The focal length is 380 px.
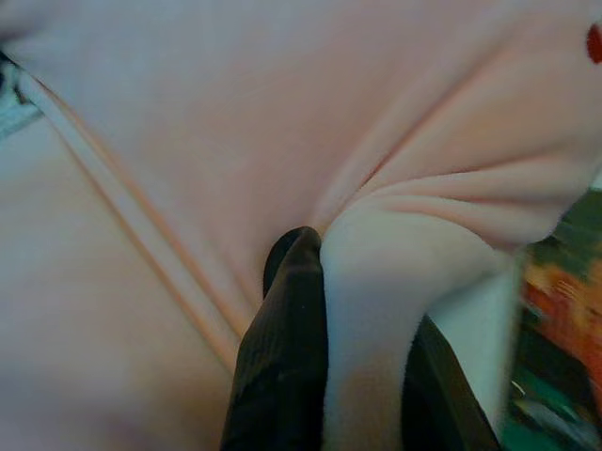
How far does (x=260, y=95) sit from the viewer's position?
100mm

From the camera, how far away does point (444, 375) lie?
0.192 feet

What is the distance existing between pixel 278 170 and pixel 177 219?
3.0 centimetres

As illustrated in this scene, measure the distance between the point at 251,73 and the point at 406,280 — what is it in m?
0.07

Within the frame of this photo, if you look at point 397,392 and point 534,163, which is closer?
point 397,392

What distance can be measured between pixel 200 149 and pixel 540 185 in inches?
3.44

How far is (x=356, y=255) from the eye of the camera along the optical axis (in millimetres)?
72

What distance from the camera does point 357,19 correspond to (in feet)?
0.32

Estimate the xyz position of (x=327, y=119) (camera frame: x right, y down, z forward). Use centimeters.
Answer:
(0.7, -2.6, 10.0)

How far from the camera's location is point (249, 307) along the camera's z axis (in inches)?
3.75

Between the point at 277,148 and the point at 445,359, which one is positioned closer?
the point at 445,359

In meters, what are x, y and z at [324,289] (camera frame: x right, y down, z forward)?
(0.004, 0.012, 0.068)

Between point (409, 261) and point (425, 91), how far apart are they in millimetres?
48

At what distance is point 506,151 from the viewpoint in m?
0.09

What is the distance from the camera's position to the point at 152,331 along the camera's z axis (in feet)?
0.31

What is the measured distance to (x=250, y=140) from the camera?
101mm

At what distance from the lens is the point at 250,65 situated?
0.325 feet

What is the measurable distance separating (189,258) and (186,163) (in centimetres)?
2.6

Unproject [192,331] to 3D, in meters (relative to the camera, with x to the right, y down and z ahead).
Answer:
(-0.027, 0.028, 0.096)

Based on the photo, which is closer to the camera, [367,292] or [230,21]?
[367,292]

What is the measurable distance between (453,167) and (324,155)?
0.03 meters
